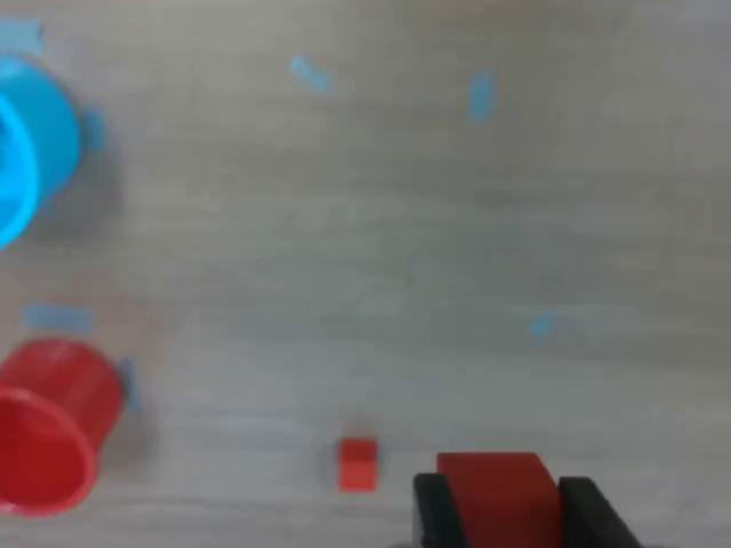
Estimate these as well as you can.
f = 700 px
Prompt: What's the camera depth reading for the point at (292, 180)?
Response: 40.3 centimeters

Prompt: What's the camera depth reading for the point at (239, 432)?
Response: 48.3 centimeters

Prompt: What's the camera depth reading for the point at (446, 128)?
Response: 38.6 centimeters

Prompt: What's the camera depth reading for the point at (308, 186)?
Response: 40.4 centimeters

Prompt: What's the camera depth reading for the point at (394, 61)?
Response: 37.2 centimeters

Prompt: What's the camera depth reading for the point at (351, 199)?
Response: 40.6 centimeters

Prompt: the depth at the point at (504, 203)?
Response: 40.4 centimeters

